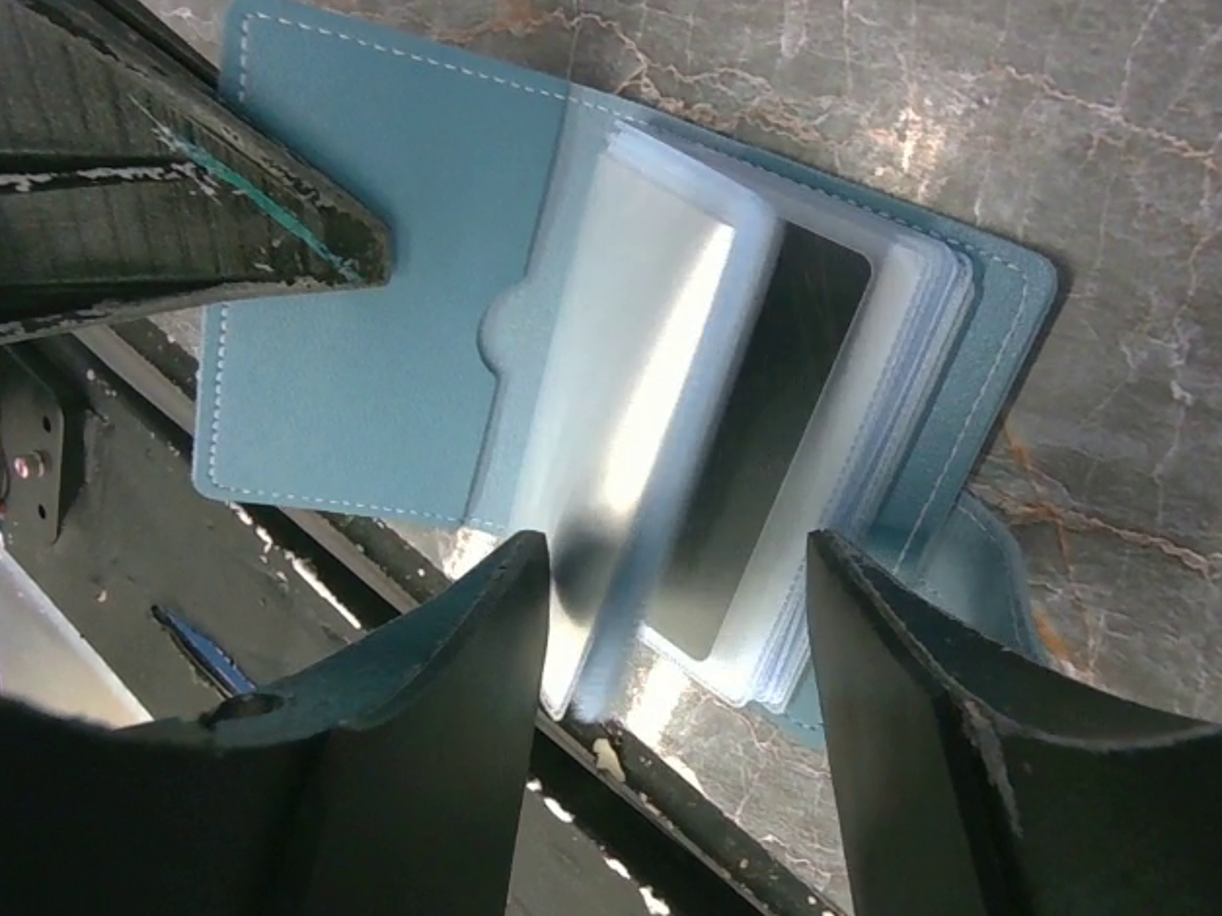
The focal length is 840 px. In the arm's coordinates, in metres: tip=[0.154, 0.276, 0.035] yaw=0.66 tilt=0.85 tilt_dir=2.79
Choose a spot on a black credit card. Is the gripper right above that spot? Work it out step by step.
Black credit card: pixel (770, 425)
Where the gripper would land: (677, 548)
Gap right in the picture ~ 0.014 m
Gap up in the picture ~ 0.022 m
Picture right, in the arm's axes = (cos(yaw), sin(yaw)) = (cos(0.66), sin(0.66)) = (0.790, 0.613)
Picture up, in the arm's axes = (-sin(yaw), cos(yaw)) = (-0.613, 0.790)
Move = gap right * picture right + gap up * picture up = 0.014 * (0.790, 0.613) + 0.022 * (-0.613, 0.790) = (-0.002, 0.026) m
Target = tip + move = (0.154, 0.276) + (-0.002, 0.026) = (0.152, 0.302) m
Distance to move = sqrt((-0.002)**2 + 0.026**2) = 0.026 m
Lined up (within 0.02 m)? 0.026 >= 0.02, so no
